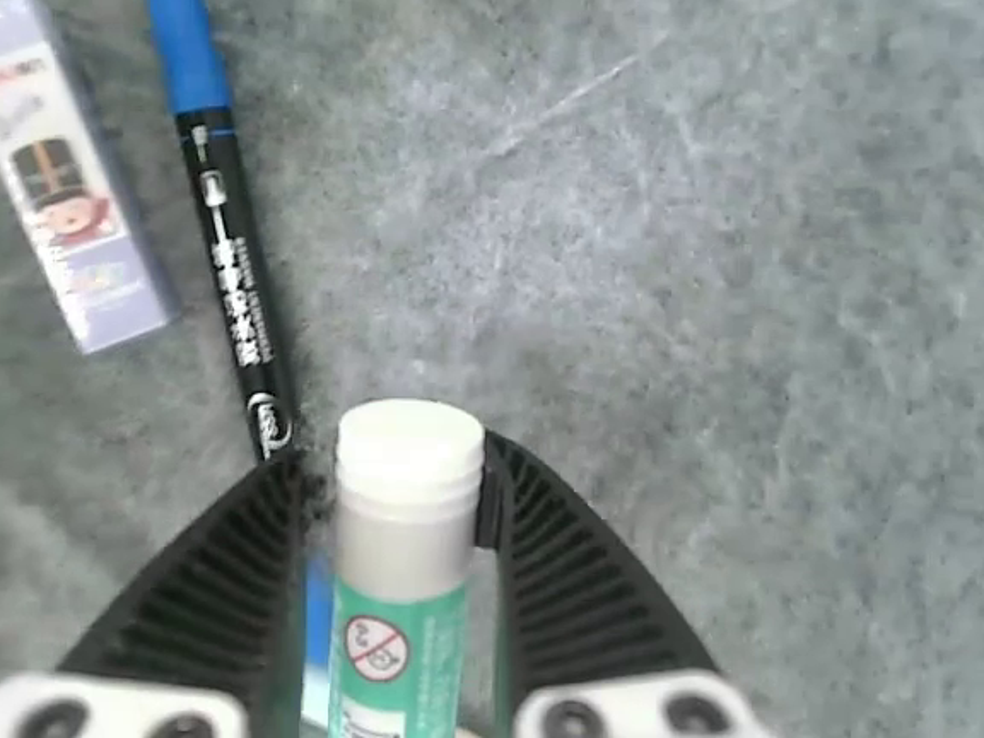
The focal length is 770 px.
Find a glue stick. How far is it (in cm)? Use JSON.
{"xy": [398, 600], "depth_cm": 11.4}
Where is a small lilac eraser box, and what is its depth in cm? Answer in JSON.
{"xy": [64, 176], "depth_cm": 14.0}
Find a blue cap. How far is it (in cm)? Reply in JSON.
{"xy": [190, 46], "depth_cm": 14.6}
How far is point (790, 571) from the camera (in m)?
0.181
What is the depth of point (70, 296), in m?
0.144
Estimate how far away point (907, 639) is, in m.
0.187
